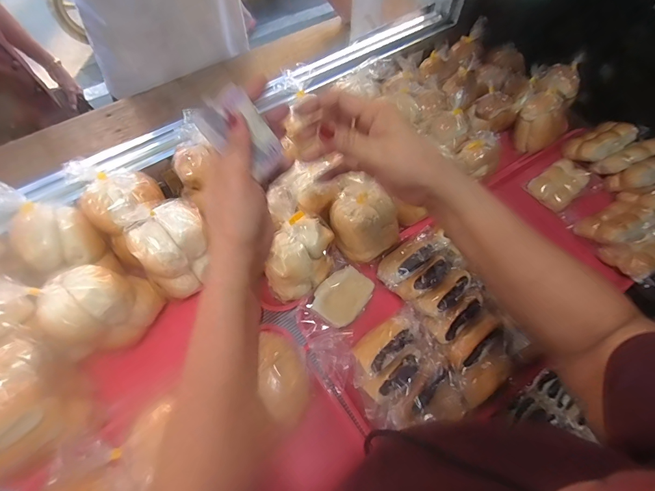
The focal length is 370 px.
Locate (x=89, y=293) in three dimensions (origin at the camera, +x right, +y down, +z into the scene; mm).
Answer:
(-306, 61, 472)

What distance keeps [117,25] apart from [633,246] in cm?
104.7

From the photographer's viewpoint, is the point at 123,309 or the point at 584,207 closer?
the point at 123,309

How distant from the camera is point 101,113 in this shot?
70.1 centimetres

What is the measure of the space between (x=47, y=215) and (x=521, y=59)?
0.925 metres

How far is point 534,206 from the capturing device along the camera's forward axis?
0.736m

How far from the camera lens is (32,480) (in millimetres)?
491

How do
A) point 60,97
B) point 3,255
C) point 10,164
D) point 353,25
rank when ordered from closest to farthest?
1. point 3,255
2. point 10,164
3. point 353,25
4. point 60,97

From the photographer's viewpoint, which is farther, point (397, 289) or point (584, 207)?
point (584, 207)

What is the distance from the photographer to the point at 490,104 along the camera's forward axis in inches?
28.37

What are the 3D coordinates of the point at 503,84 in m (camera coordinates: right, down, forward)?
(0.356, -0.327, 0.744)

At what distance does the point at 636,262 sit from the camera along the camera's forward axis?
0.635 m

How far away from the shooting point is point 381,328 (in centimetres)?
55.0

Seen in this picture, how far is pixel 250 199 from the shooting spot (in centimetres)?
27.9

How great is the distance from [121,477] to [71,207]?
0.374 m

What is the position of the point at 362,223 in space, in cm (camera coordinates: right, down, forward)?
(5.2, -3.2, 54.8)

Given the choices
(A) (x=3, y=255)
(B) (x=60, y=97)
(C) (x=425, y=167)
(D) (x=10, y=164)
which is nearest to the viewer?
(C) (x=425, y=167)

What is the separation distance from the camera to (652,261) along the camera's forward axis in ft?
2.071

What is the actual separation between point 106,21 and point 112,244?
1.553 feet

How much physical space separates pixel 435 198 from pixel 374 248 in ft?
0.992

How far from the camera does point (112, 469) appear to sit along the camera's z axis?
1.565 ft

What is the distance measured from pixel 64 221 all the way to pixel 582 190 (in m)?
0.906

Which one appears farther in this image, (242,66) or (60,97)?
(60,97)
